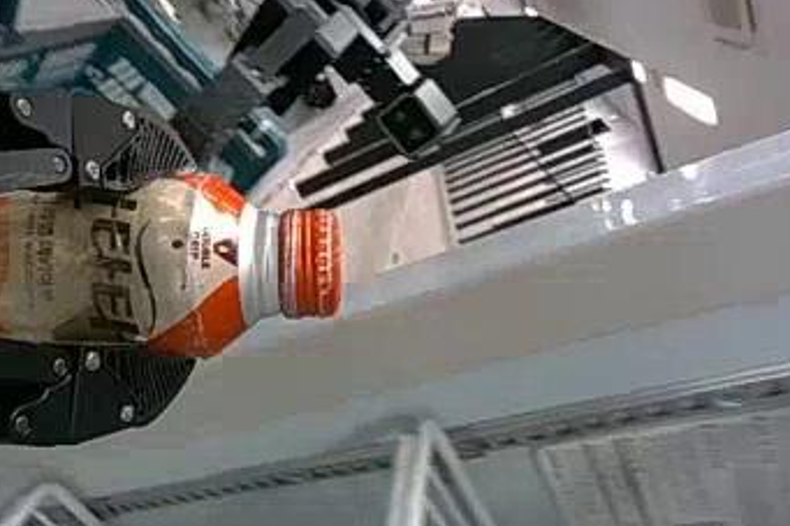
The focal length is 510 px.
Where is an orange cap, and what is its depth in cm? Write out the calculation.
Location: (311, 246)
Edges: (310, 212), (310, 313)
Apparent span = 313 − 212 = 101 px
Real span ≈ 2.9 cm
Distance from the camera = focal length × real span ÷ apparent span = 510 × 2.9 ÷ 101 = 14.6 cm
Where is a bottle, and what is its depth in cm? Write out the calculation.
Location: (161, 265)
Edges: (136, 191), (136, 341)
Apparent span = 341 − 191 = 150 px
Real span ≈ 4.0 cm
Distance from the camera = focal length × real span ÷ apparent span = 510 × 4.0 ÷ 150 = 13.6 cm
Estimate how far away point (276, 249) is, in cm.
13.8
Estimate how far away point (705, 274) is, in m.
0.193
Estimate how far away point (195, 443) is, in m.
0.305
